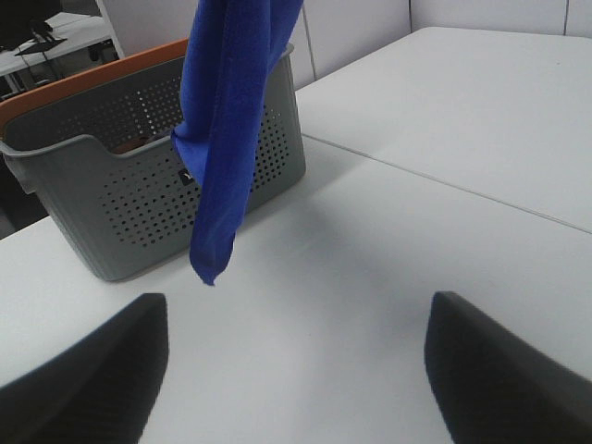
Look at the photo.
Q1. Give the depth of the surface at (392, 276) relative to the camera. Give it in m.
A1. 0.484 m.

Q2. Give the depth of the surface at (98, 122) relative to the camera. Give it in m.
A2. 0.676 m.

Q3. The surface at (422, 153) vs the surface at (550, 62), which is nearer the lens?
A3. The surface at (422, 153).

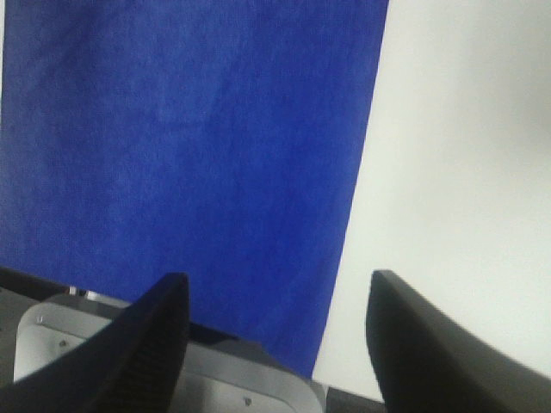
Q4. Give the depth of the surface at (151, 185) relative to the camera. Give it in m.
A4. 0.371 m.

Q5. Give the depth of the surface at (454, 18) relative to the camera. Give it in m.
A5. 0.308 m.

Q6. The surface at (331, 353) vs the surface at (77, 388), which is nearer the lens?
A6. The surface at (77, 388).

